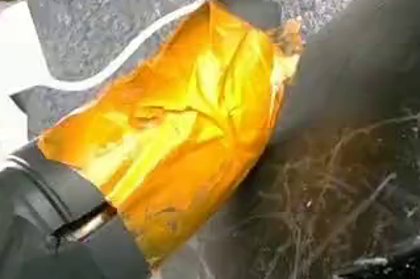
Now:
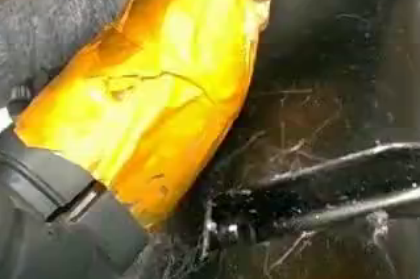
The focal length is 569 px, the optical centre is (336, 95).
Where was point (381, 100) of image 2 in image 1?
out of view
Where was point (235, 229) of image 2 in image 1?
out of view
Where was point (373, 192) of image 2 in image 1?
out of view
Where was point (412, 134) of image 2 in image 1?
out of view
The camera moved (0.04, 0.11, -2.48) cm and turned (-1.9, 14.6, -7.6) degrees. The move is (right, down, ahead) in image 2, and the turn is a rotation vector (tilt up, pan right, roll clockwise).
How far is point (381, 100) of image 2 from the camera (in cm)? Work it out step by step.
Same point in image 1: out of view, so can't triangulate
Estimated depth ≈ 8.6 cm
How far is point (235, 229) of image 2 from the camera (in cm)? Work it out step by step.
Same point in image 1: out of view, so can't triangulate
Estimated depth ≈ 9.0 cm
